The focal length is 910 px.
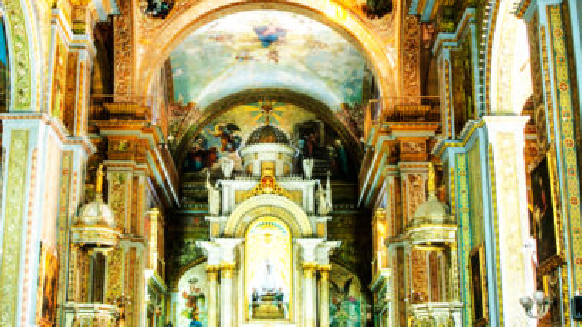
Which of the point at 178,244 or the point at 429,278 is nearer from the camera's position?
the point at 429,278

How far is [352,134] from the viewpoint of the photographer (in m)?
27.6

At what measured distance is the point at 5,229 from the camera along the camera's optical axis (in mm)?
11967

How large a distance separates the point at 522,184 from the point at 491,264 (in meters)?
1.21

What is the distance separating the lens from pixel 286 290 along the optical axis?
1050 inches

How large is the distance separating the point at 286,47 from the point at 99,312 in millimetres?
11591

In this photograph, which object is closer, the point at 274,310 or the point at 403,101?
the point at 403,101

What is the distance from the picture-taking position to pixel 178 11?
2051cm

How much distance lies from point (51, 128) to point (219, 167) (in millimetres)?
15844

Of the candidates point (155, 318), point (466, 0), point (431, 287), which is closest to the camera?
point (466, 0)

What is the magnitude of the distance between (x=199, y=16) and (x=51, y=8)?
776cm

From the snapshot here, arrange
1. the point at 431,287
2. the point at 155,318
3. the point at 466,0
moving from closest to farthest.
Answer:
the point at 466,0
the point at 431,287
the point at 155,318

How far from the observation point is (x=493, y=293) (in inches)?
479

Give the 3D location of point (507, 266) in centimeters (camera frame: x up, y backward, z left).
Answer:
(-135, -1210, -285)

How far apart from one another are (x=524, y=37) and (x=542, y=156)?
396 centimetres

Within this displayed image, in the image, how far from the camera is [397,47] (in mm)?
20293

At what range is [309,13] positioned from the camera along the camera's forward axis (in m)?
21.0

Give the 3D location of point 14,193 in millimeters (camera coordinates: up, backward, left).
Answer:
(-401, -12167, 3696)

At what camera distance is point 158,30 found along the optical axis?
2036 centimetres

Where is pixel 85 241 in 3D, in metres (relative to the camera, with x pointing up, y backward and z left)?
(-1.21, -14.15, 3.19)

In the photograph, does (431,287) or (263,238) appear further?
(263,238)

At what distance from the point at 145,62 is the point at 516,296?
11010 millimetres

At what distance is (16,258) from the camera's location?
11.8 m
